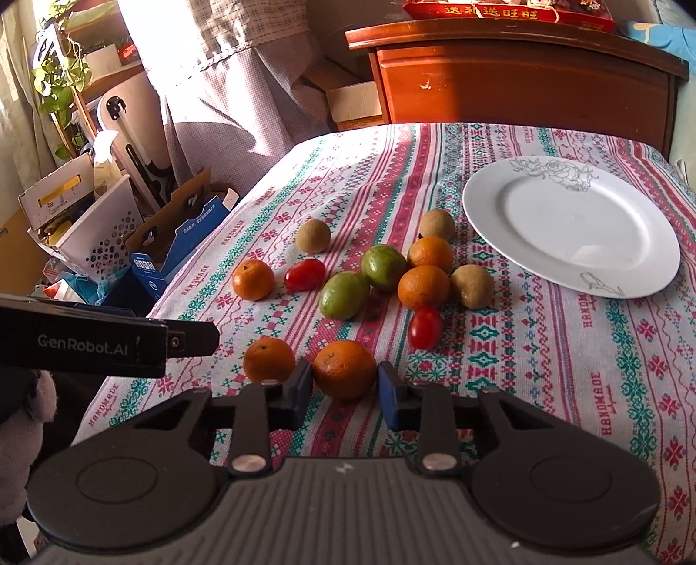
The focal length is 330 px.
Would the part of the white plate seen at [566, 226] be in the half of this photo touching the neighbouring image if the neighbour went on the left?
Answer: no
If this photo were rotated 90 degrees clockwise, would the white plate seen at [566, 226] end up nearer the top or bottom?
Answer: bottom
